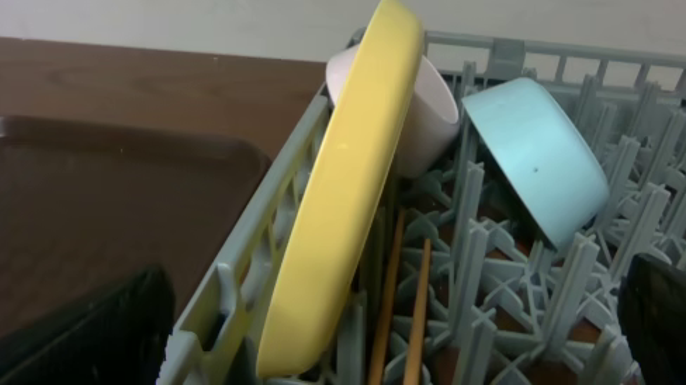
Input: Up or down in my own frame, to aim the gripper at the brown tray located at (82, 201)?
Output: down
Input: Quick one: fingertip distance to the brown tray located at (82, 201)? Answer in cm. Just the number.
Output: 35.8
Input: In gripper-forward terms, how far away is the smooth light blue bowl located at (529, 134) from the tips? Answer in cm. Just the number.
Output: 17.0
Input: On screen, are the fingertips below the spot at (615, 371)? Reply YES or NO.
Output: NO
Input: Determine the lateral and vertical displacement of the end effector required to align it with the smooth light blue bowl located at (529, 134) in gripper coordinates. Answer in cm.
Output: right by 8.1, down by 4.2
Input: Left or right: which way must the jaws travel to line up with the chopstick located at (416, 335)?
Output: right
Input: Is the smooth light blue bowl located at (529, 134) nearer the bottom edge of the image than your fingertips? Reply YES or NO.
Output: NO
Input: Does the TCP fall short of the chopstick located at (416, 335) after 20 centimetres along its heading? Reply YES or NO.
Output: NO
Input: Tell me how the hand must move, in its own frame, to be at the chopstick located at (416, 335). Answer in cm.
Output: right by 1.4, down by 12.9, forward by 10.4
